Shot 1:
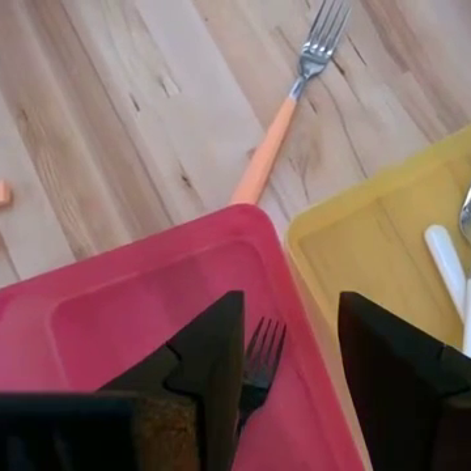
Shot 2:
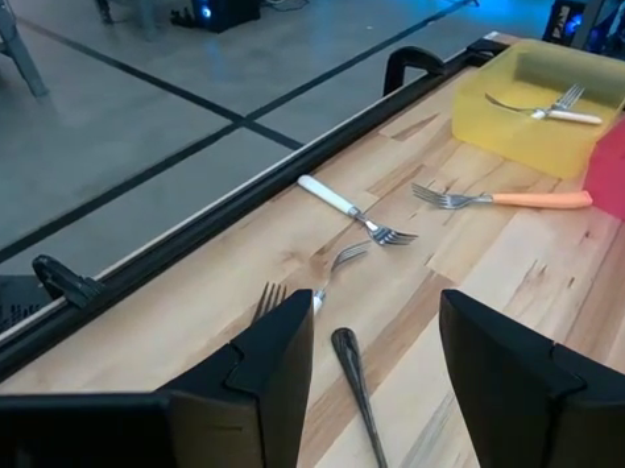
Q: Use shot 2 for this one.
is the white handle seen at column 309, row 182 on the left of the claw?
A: yes
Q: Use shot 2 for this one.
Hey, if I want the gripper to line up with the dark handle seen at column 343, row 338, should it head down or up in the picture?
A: down
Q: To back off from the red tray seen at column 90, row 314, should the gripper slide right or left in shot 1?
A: right
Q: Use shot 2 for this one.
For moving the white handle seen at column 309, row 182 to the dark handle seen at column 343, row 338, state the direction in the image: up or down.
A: down
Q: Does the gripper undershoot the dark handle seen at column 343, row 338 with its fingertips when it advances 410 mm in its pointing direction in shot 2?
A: no
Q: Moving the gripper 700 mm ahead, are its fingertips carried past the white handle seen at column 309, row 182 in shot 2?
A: yes
